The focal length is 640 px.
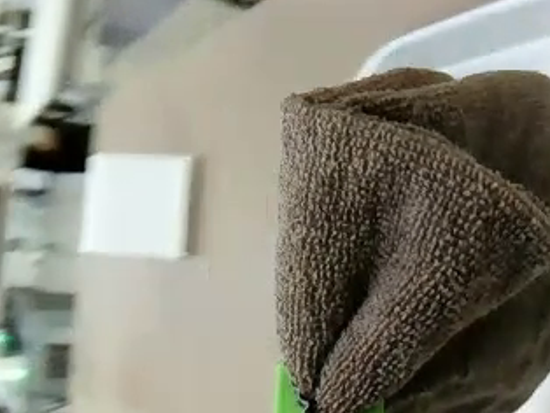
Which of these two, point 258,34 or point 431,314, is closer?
point 431,314

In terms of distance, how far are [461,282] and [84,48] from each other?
1.871 meters

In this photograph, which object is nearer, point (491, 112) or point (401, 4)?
point (491, 112)

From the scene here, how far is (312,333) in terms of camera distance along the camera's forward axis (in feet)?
0.394

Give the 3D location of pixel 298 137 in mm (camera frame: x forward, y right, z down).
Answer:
(123, 5, -13)

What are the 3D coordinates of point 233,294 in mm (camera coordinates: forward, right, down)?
(554, -35, 77)

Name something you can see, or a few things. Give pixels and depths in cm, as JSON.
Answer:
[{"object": "cloth", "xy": [421, 249], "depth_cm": 11.3}]

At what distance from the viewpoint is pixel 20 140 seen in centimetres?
232.4

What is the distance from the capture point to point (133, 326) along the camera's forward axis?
0.771 metres

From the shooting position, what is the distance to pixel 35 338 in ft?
7.212

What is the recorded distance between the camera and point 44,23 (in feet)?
6.315

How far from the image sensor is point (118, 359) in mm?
811

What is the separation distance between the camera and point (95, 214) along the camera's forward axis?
652 millimetres

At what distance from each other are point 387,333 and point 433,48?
0.269m

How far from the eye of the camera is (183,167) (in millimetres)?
654

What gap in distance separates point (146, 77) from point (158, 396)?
1.384 feet

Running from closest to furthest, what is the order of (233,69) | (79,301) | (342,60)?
(342,60)
(233,69)
(79,301)

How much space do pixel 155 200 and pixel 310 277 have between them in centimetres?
54.6
